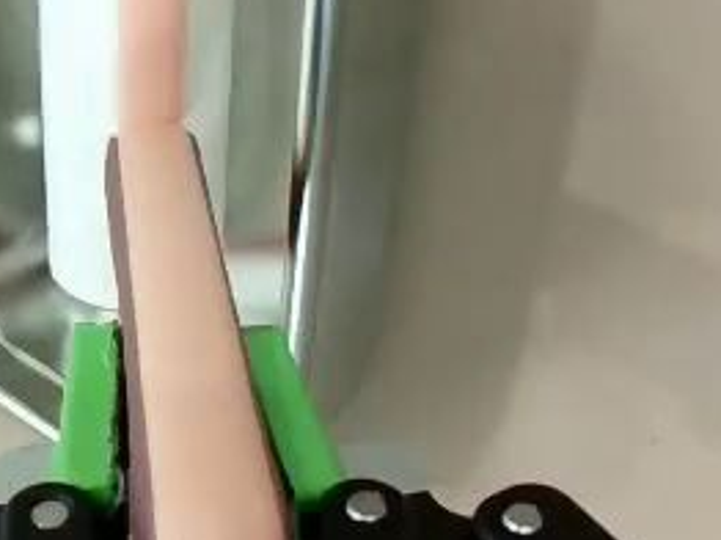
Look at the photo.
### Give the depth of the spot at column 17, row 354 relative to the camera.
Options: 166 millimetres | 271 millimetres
271 millimetres

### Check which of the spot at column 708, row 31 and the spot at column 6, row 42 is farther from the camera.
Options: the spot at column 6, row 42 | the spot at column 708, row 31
the spot at column 6, row 42

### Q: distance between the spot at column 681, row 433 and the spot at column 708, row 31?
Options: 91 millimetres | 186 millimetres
91 millimetres

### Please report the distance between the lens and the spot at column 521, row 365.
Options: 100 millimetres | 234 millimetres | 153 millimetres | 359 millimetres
234 millimetres

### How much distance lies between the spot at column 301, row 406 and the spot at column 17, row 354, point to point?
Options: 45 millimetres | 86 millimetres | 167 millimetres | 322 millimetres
167 millimetres

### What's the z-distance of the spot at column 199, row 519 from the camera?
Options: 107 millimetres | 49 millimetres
107 millimetres

